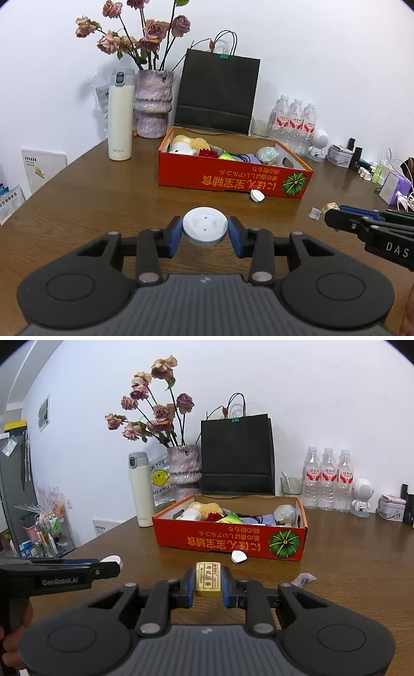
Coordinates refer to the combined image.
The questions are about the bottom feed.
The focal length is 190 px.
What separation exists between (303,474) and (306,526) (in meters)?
0.409

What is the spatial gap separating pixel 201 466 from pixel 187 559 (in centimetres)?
44.8

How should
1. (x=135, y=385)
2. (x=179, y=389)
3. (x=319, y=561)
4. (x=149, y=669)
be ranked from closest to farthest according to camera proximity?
(x=149, y=669), (x=319, y=561), (x=135, y=385), (x=179, y=389)

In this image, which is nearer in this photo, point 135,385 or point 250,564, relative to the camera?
point 250,564

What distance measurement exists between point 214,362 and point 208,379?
81 mm

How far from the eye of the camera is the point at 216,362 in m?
0.563

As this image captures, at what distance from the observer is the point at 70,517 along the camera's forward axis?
144.3 centimetres

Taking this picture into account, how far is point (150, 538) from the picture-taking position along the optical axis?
501mm

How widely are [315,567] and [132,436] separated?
0.664m

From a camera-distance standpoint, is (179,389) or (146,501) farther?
(179,389)

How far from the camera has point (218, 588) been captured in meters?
0.113

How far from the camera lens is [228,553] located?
1.285 feet

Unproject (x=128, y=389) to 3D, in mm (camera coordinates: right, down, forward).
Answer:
(-414, -714, 755)

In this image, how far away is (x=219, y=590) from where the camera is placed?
0.113 meters

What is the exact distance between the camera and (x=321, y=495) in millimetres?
592

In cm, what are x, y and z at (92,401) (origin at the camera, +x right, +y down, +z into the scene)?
(-73.6, -80.1, 87.0)

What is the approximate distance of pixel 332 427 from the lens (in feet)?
1.664

